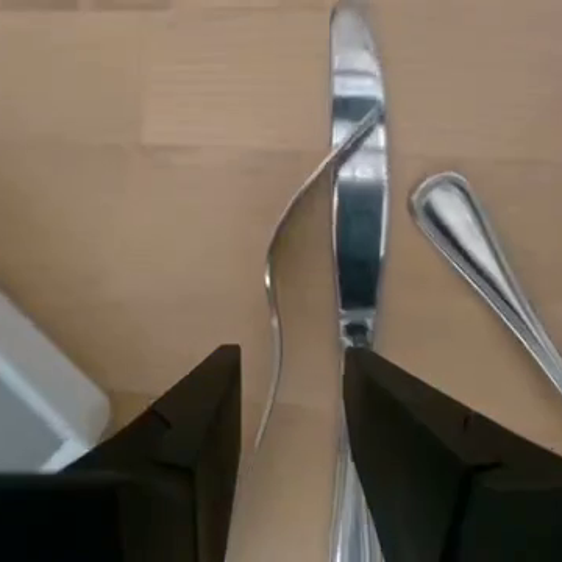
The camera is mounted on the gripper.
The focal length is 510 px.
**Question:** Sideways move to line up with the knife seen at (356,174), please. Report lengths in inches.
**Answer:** Maybe 1.1 inches right.

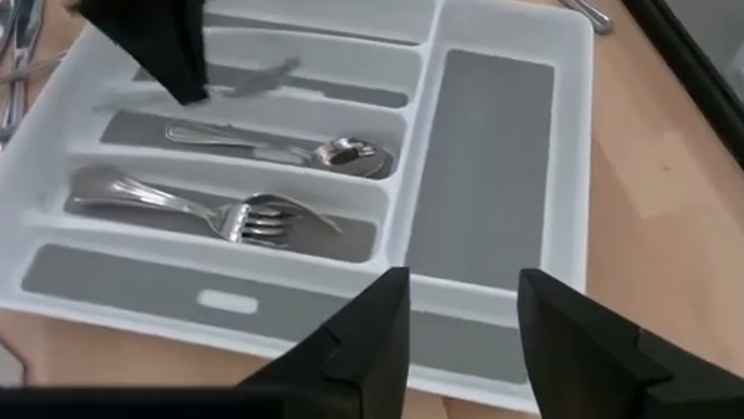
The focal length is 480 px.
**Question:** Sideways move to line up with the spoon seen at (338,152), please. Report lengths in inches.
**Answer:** Maybe 2.9 inches left.

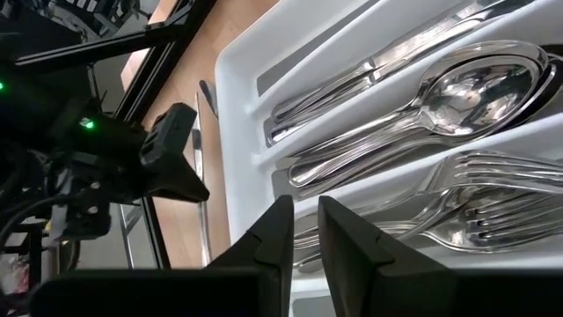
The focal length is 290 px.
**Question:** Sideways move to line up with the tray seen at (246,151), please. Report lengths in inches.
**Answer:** Maybe 1.8 inches left.

